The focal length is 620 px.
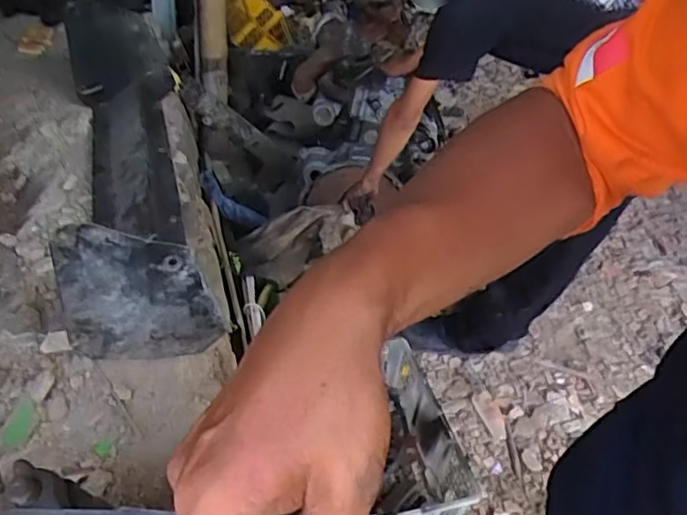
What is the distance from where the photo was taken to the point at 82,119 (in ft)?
4.64

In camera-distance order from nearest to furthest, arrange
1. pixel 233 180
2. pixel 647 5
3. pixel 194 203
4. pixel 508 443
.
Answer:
1. pixel 647 5
2. pixel 194 203
3. pixel 508 443
4. pixel 233 180

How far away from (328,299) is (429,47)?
3.744 ft

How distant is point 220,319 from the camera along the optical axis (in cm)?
98.3

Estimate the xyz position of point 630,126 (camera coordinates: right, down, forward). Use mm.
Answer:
(145, -66, 312)

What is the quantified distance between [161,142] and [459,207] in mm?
1200

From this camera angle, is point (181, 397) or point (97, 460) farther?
point (181, 397)

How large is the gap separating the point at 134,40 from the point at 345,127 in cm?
68.0

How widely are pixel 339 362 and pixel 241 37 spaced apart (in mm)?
2180

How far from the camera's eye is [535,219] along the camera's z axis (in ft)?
1.08

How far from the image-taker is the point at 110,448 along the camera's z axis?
2.882 ft

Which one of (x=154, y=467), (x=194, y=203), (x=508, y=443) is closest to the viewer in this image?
(x=154, y=467)

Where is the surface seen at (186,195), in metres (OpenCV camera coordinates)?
(-0.343, -0.136, 1.345)

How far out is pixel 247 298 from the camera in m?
1.60

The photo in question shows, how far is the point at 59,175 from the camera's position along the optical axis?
1250 millimetres

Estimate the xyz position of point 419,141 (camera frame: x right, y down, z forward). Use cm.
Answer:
(26.3, -40.1, 213.1)

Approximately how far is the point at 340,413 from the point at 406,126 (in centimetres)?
130.9

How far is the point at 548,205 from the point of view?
0.33 metres

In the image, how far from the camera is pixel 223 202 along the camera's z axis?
70.25 inches

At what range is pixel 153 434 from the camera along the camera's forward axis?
897 millimetres

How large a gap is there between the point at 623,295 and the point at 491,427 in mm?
917

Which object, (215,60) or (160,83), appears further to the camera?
(215,60)

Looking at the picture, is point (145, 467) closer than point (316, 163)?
Yes
